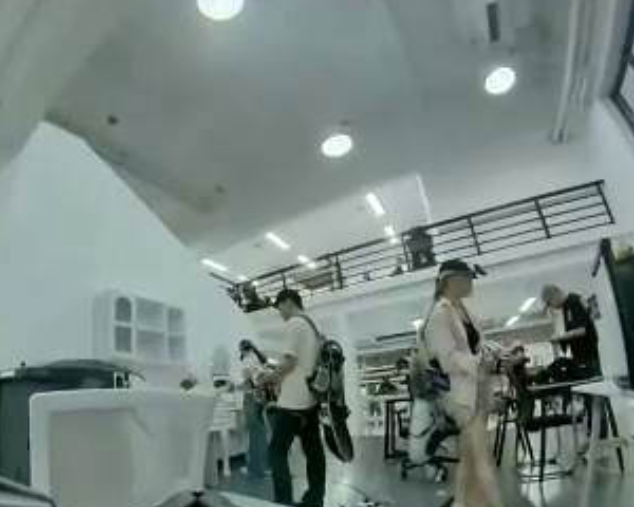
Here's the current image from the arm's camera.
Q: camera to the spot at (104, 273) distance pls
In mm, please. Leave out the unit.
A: 2539
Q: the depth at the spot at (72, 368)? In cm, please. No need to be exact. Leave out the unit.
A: 99
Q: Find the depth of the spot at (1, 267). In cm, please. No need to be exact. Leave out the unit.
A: 118
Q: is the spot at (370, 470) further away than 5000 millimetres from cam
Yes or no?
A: No
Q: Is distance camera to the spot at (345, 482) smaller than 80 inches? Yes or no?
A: No
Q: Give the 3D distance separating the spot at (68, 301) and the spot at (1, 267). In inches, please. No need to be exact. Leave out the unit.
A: 40
